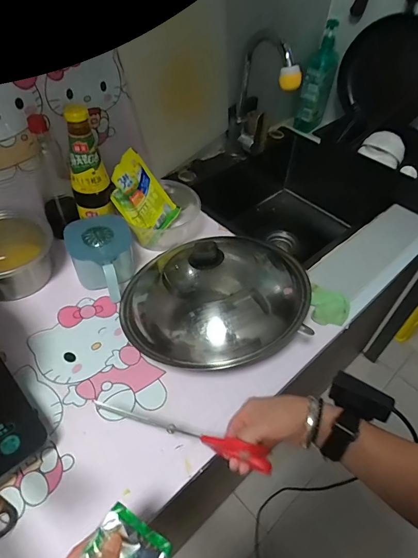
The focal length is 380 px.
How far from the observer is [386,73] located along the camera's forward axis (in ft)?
2.927

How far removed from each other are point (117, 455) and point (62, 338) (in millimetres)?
217

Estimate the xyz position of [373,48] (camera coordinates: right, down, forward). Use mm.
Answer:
(388, -544, 891)

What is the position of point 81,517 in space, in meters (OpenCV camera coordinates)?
(-0.157, 0.293, 0.465)

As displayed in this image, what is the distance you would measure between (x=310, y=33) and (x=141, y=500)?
3.707ft

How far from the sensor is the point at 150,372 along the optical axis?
59.2cm

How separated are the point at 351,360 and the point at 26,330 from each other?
52.93 inches

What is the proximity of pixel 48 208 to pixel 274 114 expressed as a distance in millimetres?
759

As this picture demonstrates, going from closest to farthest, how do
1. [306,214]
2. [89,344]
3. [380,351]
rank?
[89,344]
[306,214]
[380,351]

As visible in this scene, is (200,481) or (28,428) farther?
(200,481)

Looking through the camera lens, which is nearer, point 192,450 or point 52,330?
point 192,450

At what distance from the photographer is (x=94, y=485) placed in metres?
0.487

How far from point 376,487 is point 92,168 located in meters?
0.608

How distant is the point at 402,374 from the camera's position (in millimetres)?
1499

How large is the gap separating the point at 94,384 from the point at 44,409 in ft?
0.248

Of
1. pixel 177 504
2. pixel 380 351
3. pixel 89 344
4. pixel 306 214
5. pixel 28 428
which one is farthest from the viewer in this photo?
pixel 380 351

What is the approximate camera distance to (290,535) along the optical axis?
83.9cm

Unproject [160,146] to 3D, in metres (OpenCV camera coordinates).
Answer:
(-0.114, -0.308, 0.882)

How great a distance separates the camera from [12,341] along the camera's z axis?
608 mm

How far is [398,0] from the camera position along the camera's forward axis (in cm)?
85.2

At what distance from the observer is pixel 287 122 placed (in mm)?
1131

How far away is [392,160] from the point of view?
938 millimetres

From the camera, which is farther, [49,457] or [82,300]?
[82,300]
